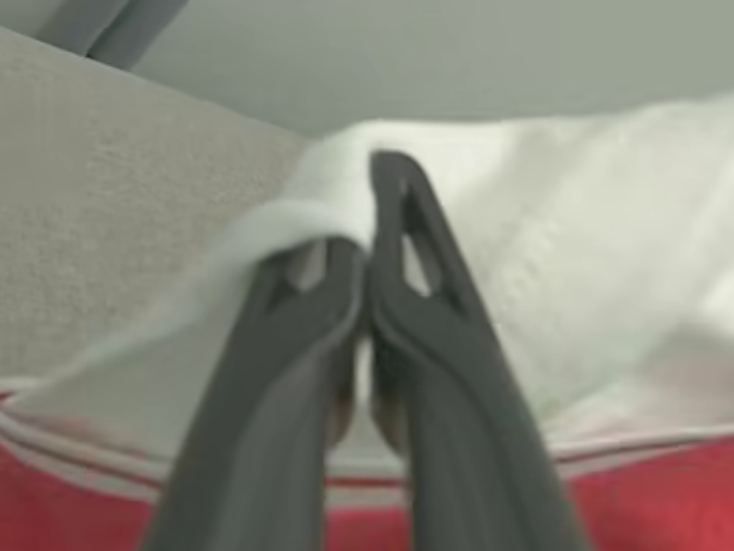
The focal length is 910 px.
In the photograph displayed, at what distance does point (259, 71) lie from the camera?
0.860 metres

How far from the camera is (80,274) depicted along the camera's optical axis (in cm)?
36.4

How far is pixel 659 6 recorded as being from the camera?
891 mm

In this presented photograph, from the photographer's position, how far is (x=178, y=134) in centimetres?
45.5

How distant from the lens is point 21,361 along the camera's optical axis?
329mm

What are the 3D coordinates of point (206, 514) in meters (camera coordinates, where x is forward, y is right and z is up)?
(0.066, -0.011, -0.016)

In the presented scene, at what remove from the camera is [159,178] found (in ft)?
1.405

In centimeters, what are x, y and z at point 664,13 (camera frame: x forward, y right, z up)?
(90.2, 29.9, 26.4)

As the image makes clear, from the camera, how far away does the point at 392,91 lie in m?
0.931

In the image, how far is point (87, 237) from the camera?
1.239 feet

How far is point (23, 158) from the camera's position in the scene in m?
0.373
